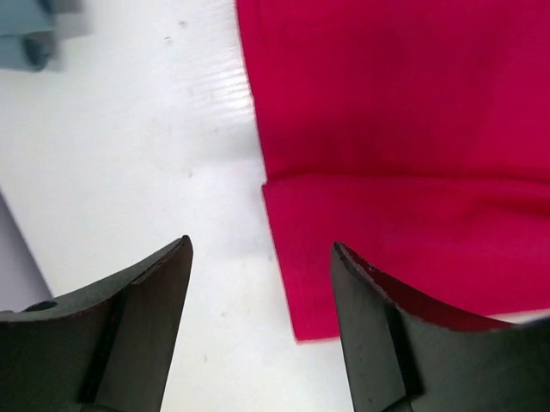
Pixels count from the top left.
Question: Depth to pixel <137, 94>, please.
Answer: The depth is 21.4 cm.

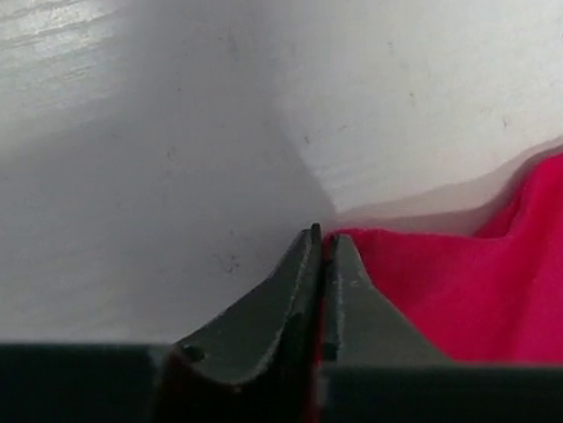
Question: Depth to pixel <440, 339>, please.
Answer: The depth is 17.0 cm.

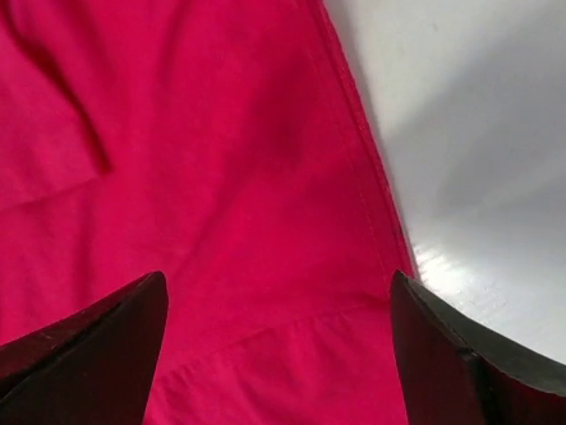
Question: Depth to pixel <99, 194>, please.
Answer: The depth is 21.2 cm.

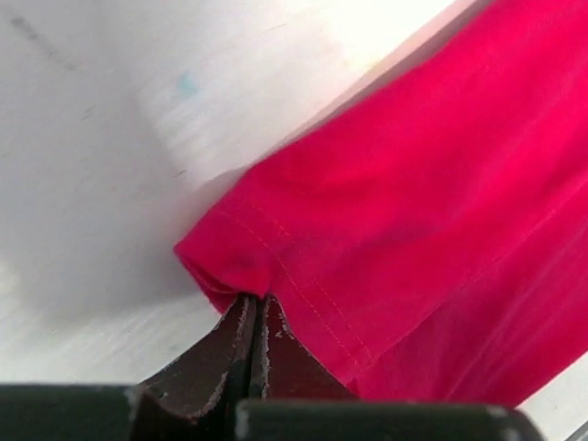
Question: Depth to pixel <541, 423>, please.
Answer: The depth is 31.3 cm.

